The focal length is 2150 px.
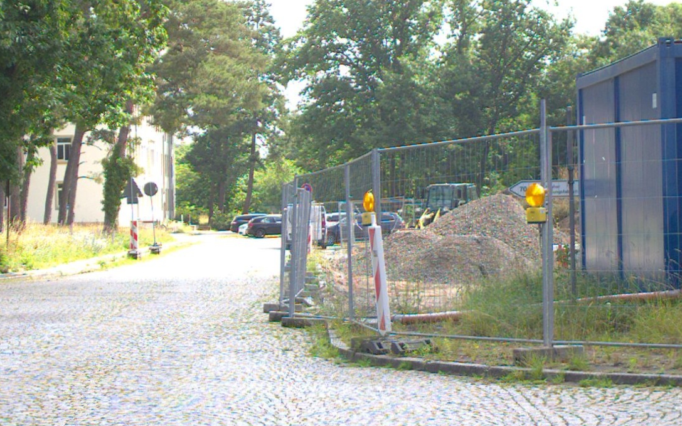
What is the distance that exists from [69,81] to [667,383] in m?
39.3

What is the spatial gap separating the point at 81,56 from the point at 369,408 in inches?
1589

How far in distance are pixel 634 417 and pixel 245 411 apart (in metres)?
2.79

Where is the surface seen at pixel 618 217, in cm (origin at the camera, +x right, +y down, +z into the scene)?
(340, 5, 2650)

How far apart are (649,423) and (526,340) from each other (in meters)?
7.52

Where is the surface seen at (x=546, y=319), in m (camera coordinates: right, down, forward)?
(2.09, 1.07, 21.94)

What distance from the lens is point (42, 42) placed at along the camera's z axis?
175 ft

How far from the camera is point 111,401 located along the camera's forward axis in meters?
16.4

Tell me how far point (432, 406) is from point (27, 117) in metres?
40.8

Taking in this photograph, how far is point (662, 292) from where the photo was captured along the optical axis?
23.0 m

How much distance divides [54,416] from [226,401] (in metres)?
1.59

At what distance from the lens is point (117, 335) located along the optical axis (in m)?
25.8

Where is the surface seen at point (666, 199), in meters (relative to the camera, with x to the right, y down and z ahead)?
(3.46, -0.14, 23.03)

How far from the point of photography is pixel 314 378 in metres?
19.0

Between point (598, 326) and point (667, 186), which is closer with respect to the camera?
point (598, 326)

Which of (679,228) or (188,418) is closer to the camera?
(188,418)

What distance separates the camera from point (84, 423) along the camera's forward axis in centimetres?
1477

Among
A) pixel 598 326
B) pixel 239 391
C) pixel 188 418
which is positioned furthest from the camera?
pixel 598 326

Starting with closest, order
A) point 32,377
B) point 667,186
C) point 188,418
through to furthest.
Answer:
point 188,418
point 32,377
point 667,186

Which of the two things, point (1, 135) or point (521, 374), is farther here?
point (1, 135)

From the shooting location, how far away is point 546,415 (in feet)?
49.6

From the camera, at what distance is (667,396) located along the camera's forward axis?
1591 cm

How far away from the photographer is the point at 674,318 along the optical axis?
64.3ft
